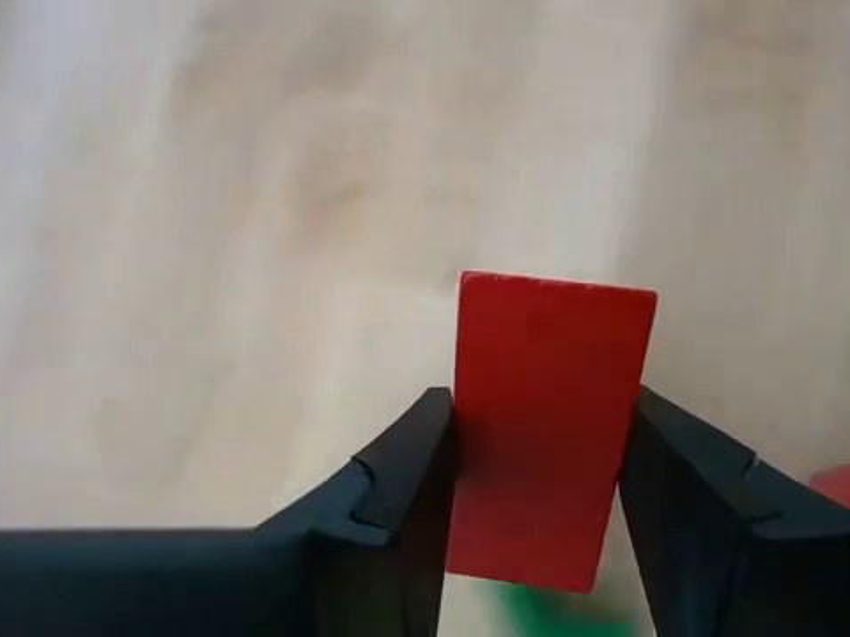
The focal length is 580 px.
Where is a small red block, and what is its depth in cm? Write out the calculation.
Location: (544, 425)
Edges: (457, 421), (626, 443)
Size in the image = sqrt((626 - 457)^2 + (443 - 421)^2) = 170 px
Actual size: about 2.7 cm
Distance from the camera = focal length * actual size / size in the image = 580 * 2.7 / 170 = 9.2 cm
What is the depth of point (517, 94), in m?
0.203
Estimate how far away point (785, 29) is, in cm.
18.8
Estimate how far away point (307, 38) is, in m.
0.220
